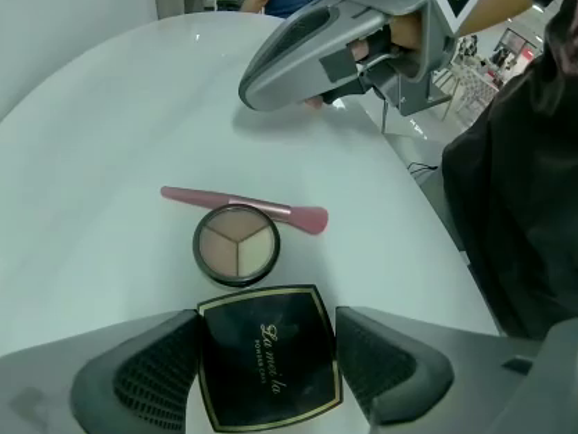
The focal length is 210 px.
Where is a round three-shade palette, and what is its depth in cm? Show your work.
Position in the image: (237, 244)
Opposite edges: (193, 244), (279, 244)
Apparent size = 279 - 193 = 86 px
Real size: about 4.7 cm
Depth = focal length * real size / apparent size = 210 * 4.7 / 86 = 11.5 cm
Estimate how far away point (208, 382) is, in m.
0.084
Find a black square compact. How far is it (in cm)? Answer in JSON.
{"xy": [269, 355], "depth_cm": 8.2}
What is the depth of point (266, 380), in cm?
7.6
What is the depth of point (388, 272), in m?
0.131
